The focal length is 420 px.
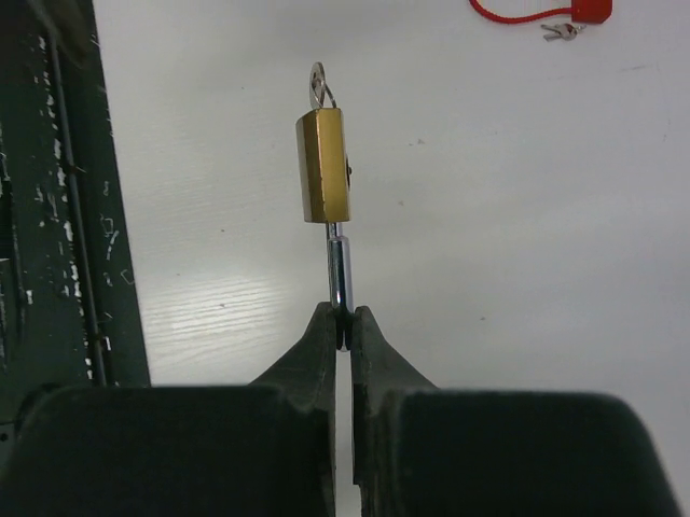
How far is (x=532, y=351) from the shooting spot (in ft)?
1.282

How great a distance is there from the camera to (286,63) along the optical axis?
37.9 centimetres

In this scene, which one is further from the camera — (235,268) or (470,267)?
(470,267)

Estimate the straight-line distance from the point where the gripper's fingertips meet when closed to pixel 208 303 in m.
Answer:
0.241

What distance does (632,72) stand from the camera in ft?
1.385

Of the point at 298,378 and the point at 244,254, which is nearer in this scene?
the point at 298,378

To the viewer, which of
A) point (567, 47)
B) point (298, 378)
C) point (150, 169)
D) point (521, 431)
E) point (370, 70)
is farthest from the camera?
point (567, 47)

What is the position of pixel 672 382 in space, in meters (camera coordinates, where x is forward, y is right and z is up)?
(0.406, 0.315, -0.117)

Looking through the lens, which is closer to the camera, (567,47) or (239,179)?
(239,179)

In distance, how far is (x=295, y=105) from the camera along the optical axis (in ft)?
1.239

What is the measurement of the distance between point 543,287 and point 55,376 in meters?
0.431

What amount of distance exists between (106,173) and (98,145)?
0.026 m

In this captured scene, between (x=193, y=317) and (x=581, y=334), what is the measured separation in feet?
1.167

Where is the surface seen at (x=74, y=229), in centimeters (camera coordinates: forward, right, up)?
(35.2, -23.1, 2.8)

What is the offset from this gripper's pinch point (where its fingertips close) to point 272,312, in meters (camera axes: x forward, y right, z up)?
(0.215, -0.065, -0.024)

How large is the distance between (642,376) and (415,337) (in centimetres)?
22.9

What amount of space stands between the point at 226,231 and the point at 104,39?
198 millimetres

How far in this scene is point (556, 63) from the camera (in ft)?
1.353

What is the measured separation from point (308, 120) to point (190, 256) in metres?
0.243

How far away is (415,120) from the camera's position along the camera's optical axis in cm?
39.1

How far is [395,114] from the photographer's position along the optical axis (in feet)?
1.274

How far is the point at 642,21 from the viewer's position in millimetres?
427

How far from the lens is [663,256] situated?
41.4 cm

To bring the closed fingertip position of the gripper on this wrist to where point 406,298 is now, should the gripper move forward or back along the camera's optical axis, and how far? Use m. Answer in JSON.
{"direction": "forward", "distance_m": 0.230}

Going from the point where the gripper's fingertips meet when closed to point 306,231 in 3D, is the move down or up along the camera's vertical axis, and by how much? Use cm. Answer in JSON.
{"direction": "up", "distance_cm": 4.7}

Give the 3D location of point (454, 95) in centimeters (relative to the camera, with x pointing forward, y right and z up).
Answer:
(39.7, 10.0, 15.9)

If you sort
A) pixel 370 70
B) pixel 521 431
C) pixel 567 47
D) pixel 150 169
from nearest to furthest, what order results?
pixel 521 431, pixel 150 169, pixel 370 70, pixel 567 47
